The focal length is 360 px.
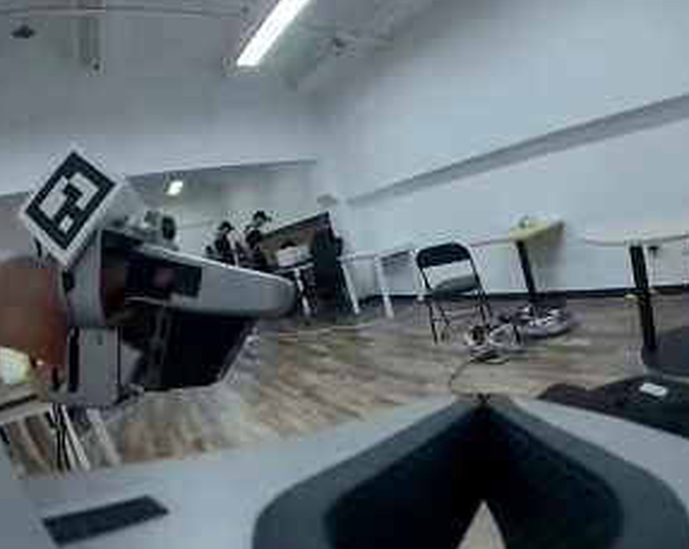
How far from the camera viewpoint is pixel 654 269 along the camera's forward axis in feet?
6.74

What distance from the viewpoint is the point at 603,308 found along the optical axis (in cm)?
225.9

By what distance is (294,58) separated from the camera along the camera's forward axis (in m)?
4.24

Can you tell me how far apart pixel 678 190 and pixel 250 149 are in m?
4.62

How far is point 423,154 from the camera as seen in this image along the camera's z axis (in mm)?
3632

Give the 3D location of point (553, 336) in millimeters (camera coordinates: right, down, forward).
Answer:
(1379, 474, 2185)

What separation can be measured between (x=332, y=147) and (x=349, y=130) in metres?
0.49

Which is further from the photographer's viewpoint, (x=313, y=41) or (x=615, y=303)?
(x=313, y=41)

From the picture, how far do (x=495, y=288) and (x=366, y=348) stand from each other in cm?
137.2

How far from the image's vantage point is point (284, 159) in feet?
15.86

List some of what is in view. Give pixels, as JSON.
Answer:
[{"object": "flat black bag", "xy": [682, 415]}]

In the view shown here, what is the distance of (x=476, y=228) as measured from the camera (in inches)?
133.16

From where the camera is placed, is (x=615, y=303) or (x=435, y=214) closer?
(x=615, y=303)

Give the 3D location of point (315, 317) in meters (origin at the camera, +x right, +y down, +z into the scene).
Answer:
(-0.399, 0.588, 5.222)

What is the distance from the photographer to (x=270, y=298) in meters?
0.25

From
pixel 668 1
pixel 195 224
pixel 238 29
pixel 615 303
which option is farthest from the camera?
pixel 195 224

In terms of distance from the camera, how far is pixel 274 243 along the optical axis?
6.80 meters

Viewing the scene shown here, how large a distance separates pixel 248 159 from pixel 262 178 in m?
2.03
